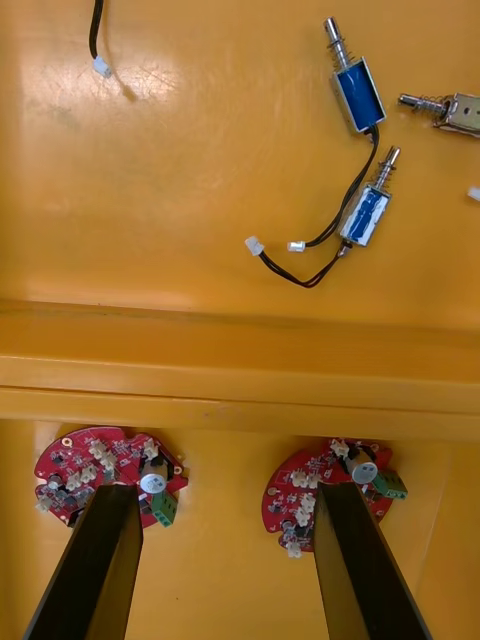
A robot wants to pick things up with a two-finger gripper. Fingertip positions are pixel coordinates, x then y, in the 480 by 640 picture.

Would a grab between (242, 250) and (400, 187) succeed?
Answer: Yes

